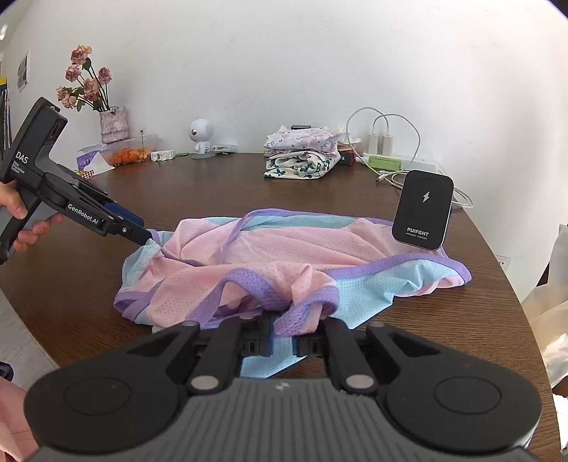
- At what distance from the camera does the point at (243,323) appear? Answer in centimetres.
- approx. 9.5 cm
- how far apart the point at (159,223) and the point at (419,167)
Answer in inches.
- approx. 25.1 in
